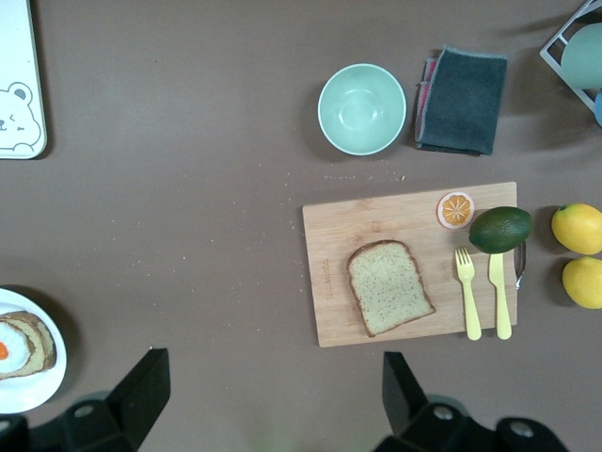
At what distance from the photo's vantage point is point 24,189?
0.571m

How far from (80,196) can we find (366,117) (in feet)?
1.515

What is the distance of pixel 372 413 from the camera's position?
0.643 m

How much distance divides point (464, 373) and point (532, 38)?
54.1 centimetres

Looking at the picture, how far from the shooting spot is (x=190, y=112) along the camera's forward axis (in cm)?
54.7

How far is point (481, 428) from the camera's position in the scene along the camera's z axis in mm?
105

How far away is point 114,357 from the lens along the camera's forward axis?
0.626m

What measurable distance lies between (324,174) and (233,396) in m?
0.418

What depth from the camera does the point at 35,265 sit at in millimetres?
595

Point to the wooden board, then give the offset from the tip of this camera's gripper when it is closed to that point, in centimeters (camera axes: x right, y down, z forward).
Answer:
(329,283), offset (5.3, 3.1, 42.1)

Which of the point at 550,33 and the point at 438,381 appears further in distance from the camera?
the point at 438,381

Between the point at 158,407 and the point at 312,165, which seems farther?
the point at 312,165

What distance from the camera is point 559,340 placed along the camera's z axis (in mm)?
614

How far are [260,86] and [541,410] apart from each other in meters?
0.729

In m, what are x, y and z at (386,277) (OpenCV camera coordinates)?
(0.132, 0.079, 0.581)

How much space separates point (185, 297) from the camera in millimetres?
603

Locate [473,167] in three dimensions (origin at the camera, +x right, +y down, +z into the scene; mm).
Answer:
(263, -93, 560)

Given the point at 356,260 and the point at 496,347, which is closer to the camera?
the point at 356,260
